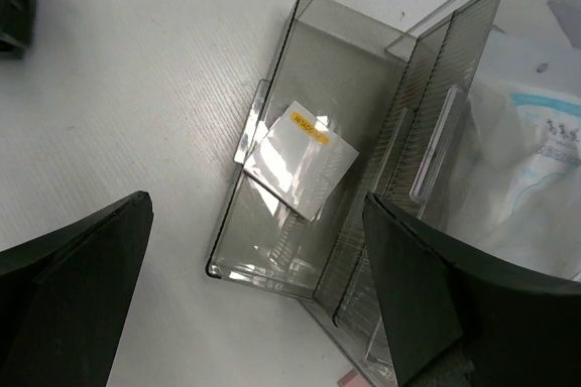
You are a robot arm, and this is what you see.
> Does the white flat box surpass 0.04 metres in width?
a) No
b) Yes
b) Yes
> The white blue-printed packet — depth?
a) 0.40 metres
b) 0.69 metres
c) 0.23 metres
c) 0.23 metres
> How far apart, point to point, are the white blue-printed packet at x=546, y=133 and the white flat box at x=299, y=157?
a) 0.26 metres
b) 0.09 metres
c) 0.18 metres
d) 0.13 metres
c) 0.18 metres
